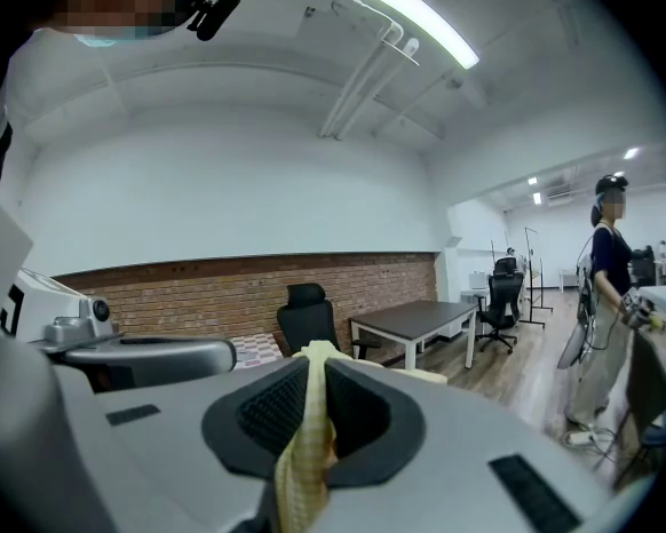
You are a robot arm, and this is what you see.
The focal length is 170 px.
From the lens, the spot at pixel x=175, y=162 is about 983mm away.
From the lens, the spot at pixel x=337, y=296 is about 1649mm away.
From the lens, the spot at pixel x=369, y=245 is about 1729mm away.
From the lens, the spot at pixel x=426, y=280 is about 2295mm away.
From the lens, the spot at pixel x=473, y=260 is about 2855mm away.
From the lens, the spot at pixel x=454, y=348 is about 1967mm away.
